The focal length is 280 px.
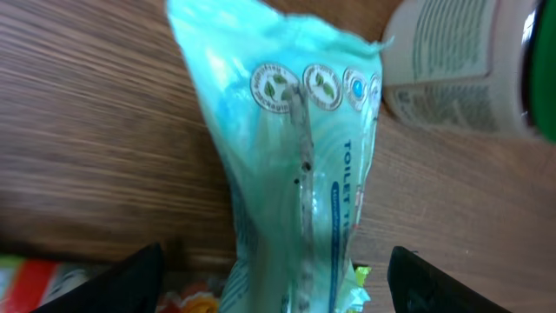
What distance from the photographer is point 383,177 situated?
16.1cm

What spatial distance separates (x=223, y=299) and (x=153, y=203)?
0.154ft

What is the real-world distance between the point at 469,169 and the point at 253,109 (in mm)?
184

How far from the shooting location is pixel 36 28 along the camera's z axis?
8.2 cm

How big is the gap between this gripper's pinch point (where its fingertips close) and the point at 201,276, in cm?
4.1

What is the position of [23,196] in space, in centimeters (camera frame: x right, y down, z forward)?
(-7.9, 1.3, 8.7)

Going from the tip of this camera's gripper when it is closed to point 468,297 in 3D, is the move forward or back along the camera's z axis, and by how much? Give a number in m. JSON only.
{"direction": "back", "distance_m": 0.034}

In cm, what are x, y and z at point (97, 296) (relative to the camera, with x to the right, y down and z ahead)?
(-3.9, 3.1, 6.2)

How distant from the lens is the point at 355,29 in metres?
0.133

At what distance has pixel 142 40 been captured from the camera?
9.4 centimetres

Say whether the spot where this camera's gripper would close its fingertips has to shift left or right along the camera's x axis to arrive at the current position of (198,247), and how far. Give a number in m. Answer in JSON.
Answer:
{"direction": "left", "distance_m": 0.032}

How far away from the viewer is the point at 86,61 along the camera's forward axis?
0.290ft

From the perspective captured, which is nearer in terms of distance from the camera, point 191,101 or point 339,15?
point 191,101

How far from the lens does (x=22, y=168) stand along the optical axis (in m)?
0.086

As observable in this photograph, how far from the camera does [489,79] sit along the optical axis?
0.096 metres

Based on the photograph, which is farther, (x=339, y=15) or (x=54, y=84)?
(x=339, y=15)

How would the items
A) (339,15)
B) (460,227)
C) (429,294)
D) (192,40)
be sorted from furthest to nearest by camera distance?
1. (460,227)
2. (339,15)
3. (192,40)
4. (429,294)

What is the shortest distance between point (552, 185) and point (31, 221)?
0.397m

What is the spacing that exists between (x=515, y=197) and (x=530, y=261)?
0.315 feet

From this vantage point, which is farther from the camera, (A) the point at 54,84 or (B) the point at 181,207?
(B) the point at 181,207

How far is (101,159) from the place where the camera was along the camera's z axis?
0.312 feet

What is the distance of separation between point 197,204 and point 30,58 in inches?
2.78

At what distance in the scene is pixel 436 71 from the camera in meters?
0.112

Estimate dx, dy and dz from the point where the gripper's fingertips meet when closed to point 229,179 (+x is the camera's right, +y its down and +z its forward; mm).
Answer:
(-17, -26, 14)

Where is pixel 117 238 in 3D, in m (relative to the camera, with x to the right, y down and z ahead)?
(-0.058, 0.030, 0.102)

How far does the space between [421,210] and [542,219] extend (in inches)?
7.82

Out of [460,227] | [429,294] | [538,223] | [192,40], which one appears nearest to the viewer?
[429,294]
